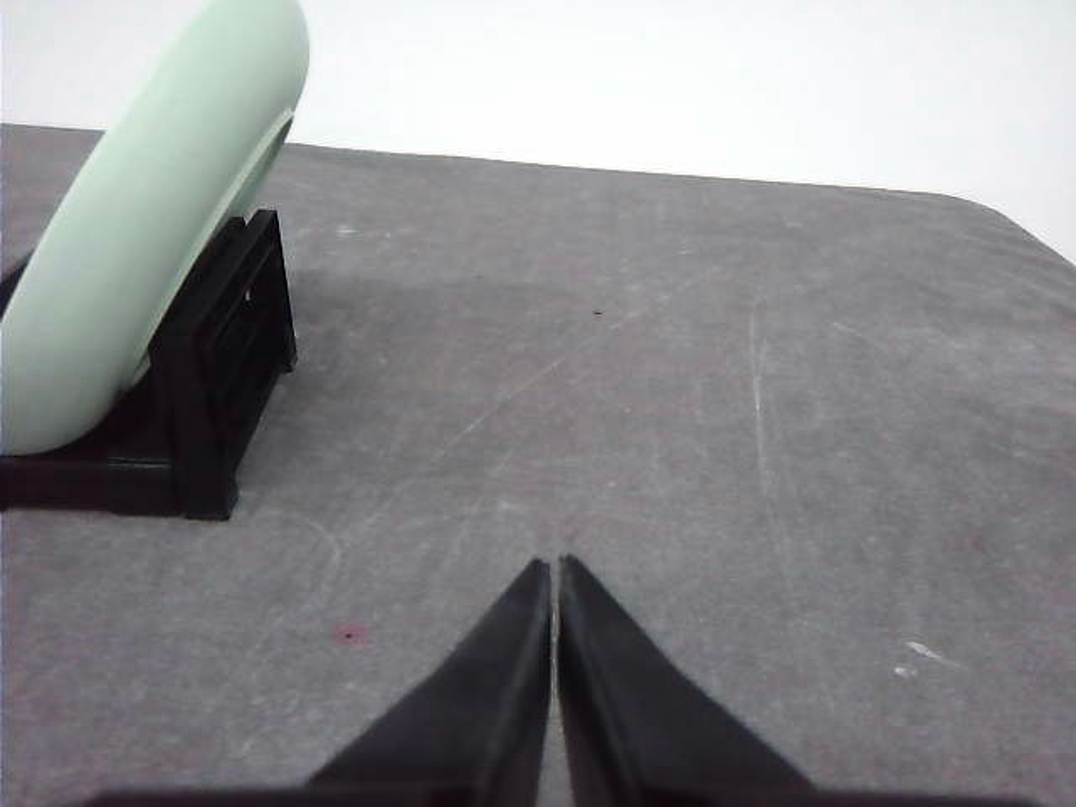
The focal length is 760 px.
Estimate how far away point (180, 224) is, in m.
0.22
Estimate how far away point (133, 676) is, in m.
0.23
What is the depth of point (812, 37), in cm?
64.1
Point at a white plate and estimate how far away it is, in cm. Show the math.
Position in the image: (180, 167)
Endpoints: (77, 179), (195, 257)
Apparent size = sqrt((195 - 77)^2 + (257 - 179)^2) = 141 px
Actual size ≈ 4.1 cm
Depth = focal length * actual size / apparent size = 760 * 4.1 / 141 = 22.1 cm
